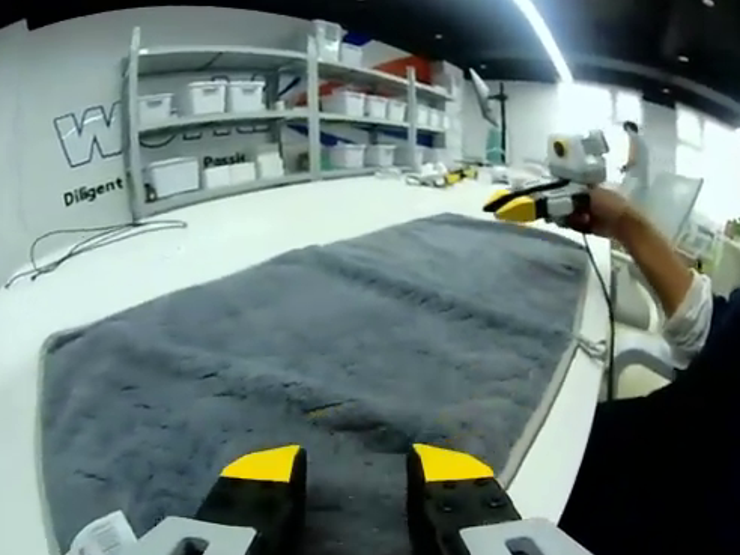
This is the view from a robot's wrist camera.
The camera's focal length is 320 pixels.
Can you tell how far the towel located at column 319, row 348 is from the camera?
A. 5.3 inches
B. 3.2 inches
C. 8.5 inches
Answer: C
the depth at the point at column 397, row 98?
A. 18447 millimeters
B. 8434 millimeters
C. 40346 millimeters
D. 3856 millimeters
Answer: D
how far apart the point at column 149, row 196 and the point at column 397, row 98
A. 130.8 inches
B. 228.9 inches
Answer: A
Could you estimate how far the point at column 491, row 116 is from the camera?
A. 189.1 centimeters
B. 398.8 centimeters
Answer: A
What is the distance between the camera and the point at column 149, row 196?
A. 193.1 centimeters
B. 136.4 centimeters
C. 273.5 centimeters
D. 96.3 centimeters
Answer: A
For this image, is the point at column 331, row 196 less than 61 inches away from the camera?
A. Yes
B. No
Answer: A
